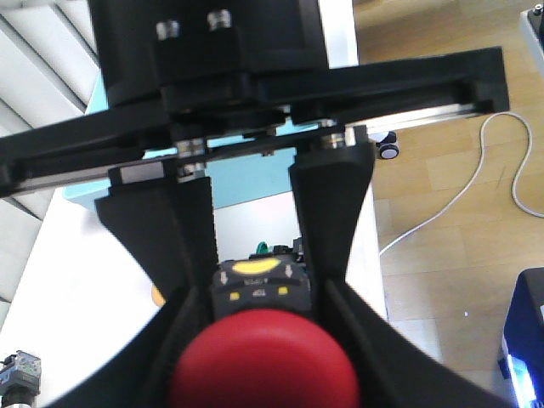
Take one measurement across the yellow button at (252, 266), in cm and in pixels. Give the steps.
Physical size ~ 1.3 cm
Endpoints: (233, 269), (278, 264)
Apparent size = sqrt((278 - 233)**2 + (269 - 264)**2) = 45 px
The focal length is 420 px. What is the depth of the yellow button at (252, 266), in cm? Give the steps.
Distance from the camera = focal length * physical size / apparent size = 420 * 1.3 / 45 = 12.1 cm
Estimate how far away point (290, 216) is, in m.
0.46
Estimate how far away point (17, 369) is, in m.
0.44
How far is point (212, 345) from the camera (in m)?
0.08
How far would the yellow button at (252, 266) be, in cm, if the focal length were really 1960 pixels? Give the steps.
Distance from the camera = focal length * physical size / apparent size = 1960 * 1.3 / 45 = 56.6 cm
